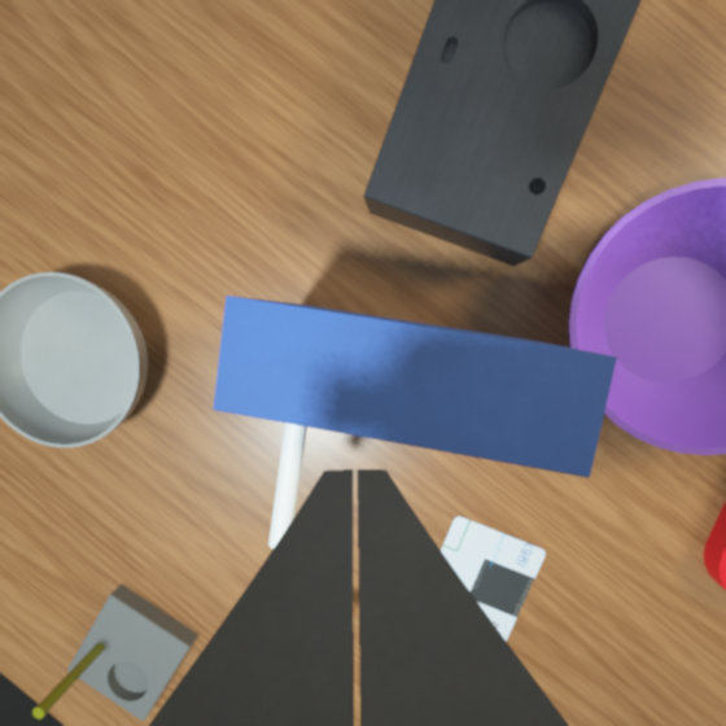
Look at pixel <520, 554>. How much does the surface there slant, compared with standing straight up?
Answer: Around 90 degrees.
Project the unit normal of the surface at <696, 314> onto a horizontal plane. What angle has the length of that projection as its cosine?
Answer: Around 90 degrees.
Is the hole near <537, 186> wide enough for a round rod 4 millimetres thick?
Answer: Yes.
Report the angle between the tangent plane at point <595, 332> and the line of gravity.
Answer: Around 50 degrees.
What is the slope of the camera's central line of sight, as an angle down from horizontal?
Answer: Around 81 degrees.
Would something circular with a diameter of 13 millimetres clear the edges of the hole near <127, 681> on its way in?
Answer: Yes.
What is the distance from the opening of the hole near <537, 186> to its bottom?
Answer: Around 13 millimetres.
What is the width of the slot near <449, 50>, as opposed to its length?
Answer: Around 5 millimetres.
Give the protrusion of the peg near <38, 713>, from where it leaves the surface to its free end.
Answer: Around 45 millimetres.
